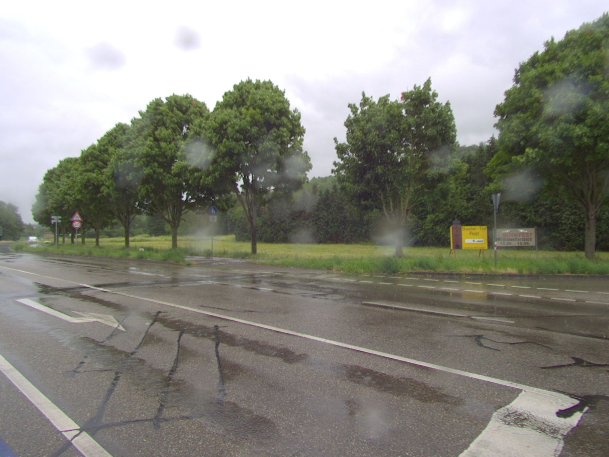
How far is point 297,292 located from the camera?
10620 mm

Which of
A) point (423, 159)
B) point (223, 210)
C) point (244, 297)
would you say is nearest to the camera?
point (244, 297)

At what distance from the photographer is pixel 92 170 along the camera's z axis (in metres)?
36.2

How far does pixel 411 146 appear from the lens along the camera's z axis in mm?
22268

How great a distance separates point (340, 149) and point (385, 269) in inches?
340

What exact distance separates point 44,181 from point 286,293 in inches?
2506

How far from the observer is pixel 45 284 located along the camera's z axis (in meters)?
11.9

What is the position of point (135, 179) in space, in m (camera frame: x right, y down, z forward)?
(-12.05, -3.37, 28.58)

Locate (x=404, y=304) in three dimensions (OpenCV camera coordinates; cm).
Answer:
(529, 391, 2128)

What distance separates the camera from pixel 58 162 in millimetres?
60640

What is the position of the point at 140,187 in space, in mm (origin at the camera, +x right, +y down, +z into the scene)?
(-11690, -2799, 28616)

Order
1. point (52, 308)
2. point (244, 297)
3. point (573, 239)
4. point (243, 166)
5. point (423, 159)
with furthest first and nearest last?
1. point (573, 239)
2. point (243, 166)
3. point (423, 159)
4. point (244, 297)
5. point (52, 308)

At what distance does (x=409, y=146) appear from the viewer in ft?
72.4

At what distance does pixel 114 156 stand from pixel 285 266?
19.9 m

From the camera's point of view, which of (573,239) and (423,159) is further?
(573,239)

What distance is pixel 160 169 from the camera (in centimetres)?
2883

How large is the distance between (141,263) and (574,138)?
74.0ft

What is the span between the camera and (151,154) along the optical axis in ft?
92.3

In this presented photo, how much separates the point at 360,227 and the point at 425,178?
34.5 metres

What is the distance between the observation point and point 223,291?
10.6m

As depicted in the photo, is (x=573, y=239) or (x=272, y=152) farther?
(x=573, y=239)

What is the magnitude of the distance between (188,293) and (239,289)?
1.43m

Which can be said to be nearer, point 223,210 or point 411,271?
point 411,271
